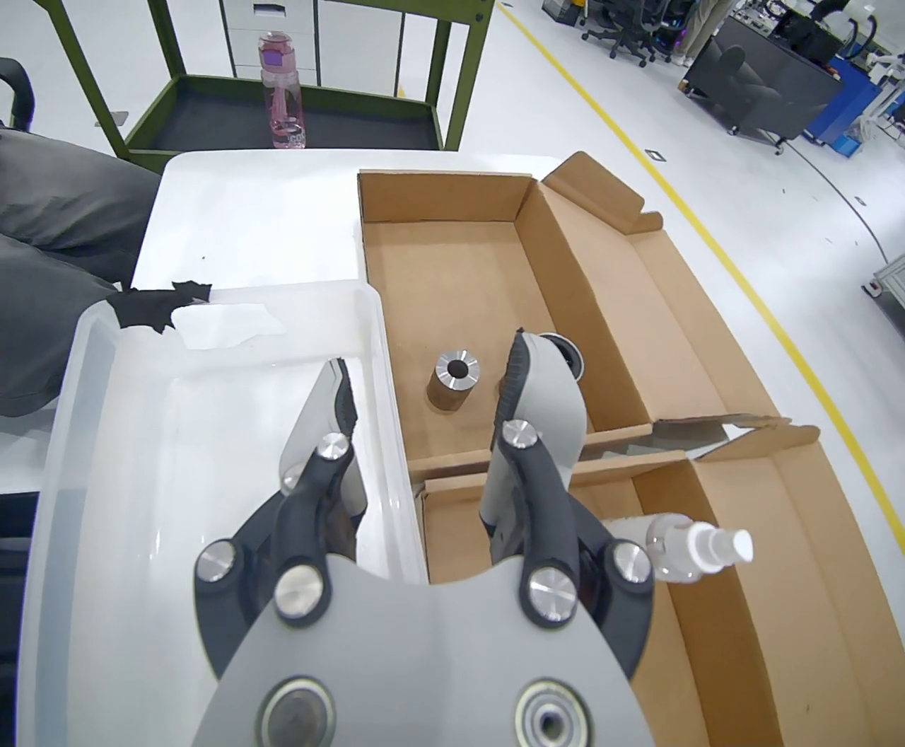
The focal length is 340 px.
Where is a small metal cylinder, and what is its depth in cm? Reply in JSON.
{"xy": [455, 381], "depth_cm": 27.8}
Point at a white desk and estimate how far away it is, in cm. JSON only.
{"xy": [246, 178], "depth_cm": 43.2}
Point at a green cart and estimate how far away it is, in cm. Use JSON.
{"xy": [464, 99], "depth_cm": 57.9}
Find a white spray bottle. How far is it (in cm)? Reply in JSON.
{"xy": [679, 548], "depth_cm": 18.1}
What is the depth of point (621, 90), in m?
2.485
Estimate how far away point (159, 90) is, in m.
1.598
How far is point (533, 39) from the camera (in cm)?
267.8
